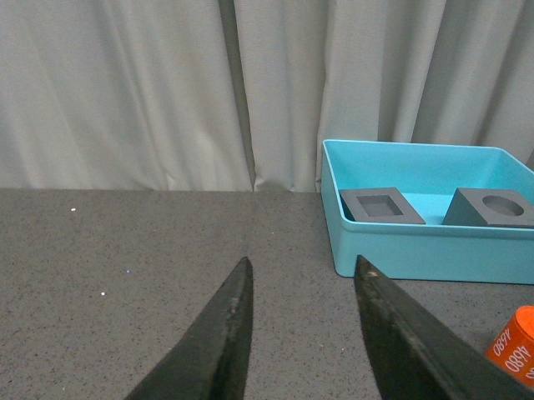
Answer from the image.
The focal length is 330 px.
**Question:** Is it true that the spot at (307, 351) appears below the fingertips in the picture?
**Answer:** yes

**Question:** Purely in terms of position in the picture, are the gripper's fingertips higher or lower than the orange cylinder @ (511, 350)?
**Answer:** higher

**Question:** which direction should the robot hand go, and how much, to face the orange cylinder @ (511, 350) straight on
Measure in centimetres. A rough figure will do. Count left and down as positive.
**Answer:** [-23, +21]

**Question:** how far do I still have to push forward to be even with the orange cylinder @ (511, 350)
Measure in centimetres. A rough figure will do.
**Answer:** 13

